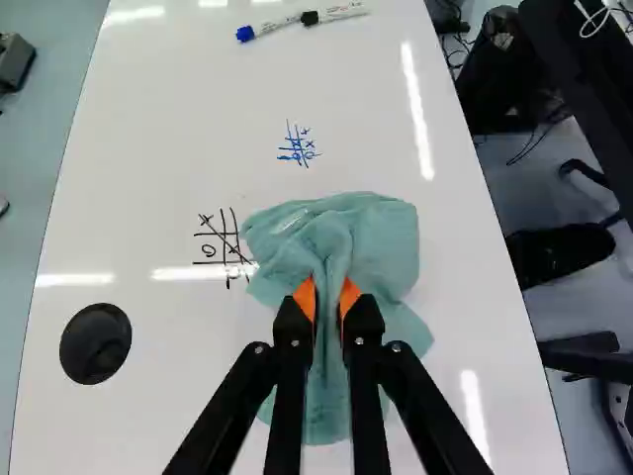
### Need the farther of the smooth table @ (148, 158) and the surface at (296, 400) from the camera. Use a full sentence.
Of the smooth table @ (148, 158) and the surface at (296, 400), the camera is farther from the smooth table @ (148, 158).

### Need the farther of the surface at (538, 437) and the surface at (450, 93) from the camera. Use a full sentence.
Of the surface at (538, 437) and the surface at (450, 93), the camera is farther from the surface at (450, 93).

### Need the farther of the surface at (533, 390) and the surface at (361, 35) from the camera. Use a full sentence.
Of the surface at (533, 390) and the surface at (361, 35), the camera is farther from the surface at (361, 35).

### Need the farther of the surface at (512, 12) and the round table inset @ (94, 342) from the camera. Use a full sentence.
Of the surface at (512, 12) and the round table inset @ (94, 342), the camera is farther from the surface at (512, 12).

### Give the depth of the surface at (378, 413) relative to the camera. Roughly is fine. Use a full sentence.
Along the camera's viewing axis, the surface at (378, 413) is 9 cm out.

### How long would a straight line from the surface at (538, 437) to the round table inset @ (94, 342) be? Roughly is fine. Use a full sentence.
The direct distance between the surface at (538, 437) and the round table inset @ (94, 342) works out to 51 cm.

